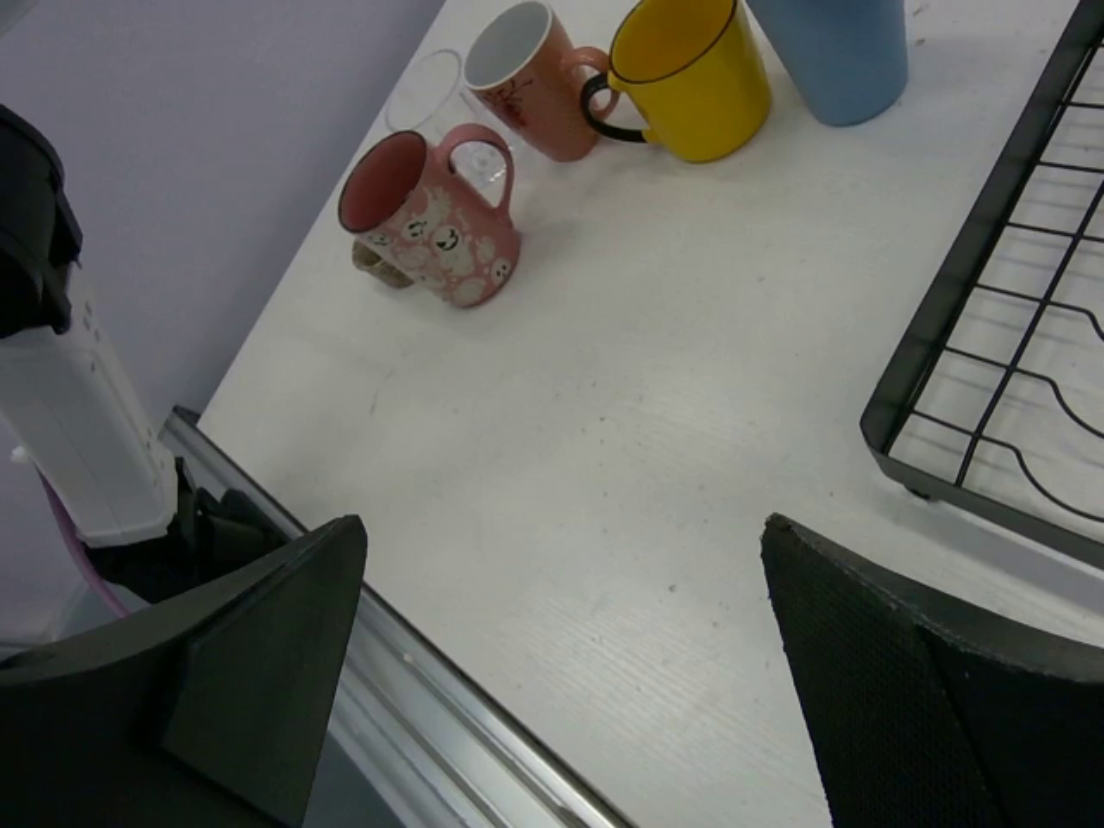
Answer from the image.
Does the patterned pink mug at 411,176 measure narrower than 25 cm?
a. No
b. Yes
-> b.
In the camera view, which way is the yellow mug at 661,42 from the dish rack at 984,418: left or right?
a. left
b. right
-> a.
Seen in the photo, is the blue tumbler positioned left or right of the salmon mug at 523,68?
a. left
b. right
-> b.
